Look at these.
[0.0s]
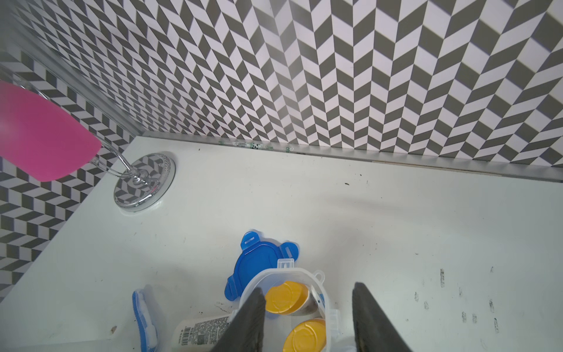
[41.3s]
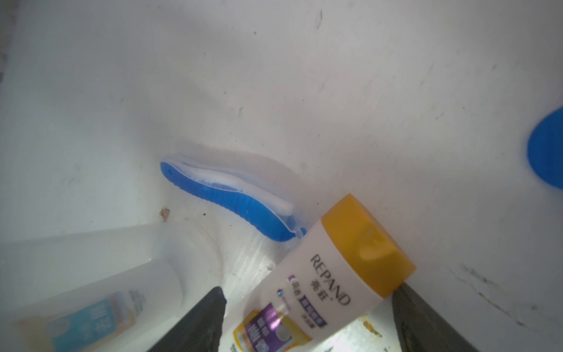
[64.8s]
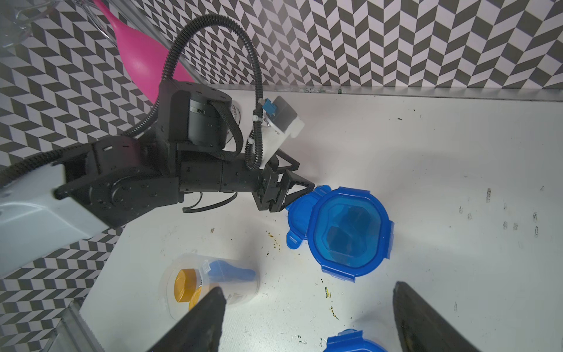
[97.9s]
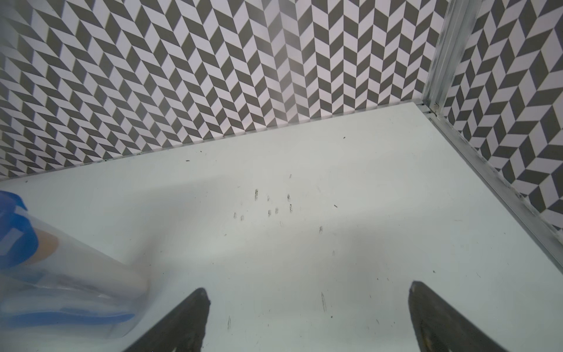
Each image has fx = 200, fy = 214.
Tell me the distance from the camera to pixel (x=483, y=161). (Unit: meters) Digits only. 0.318
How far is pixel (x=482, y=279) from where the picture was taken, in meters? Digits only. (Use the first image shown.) 0.251
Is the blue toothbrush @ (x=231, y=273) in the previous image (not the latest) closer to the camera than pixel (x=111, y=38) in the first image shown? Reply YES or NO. YES
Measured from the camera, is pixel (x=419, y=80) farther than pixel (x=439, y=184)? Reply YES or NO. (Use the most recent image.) YES
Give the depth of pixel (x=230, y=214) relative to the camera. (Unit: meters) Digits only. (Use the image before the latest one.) 0.441
